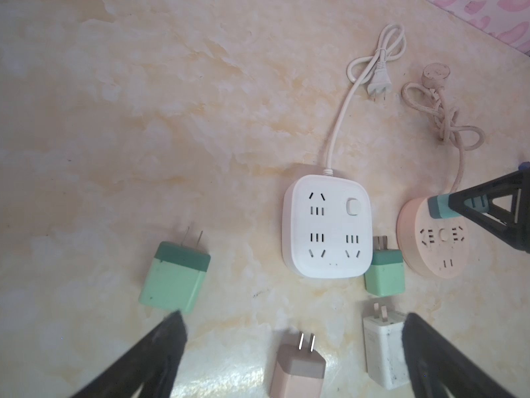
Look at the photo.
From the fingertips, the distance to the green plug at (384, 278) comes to 19 cm.
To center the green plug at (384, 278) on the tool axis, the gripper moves 11 cm to the right and 10 cm down.
